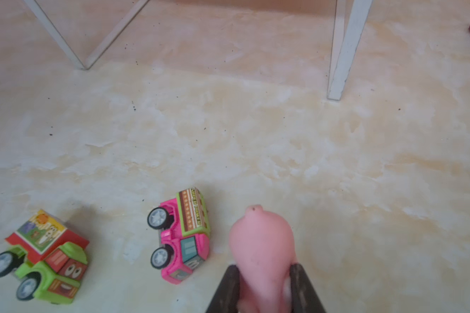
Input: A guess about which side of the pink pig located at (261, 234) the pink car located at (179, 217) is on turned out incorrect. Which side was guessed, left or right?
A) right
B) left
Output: A
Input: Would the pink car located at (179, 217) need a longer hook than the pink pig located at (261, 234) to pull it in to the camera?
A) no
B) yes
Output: B
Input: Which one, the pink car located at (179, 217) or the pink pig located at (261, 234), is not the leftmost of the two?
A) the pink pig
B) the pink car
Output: A
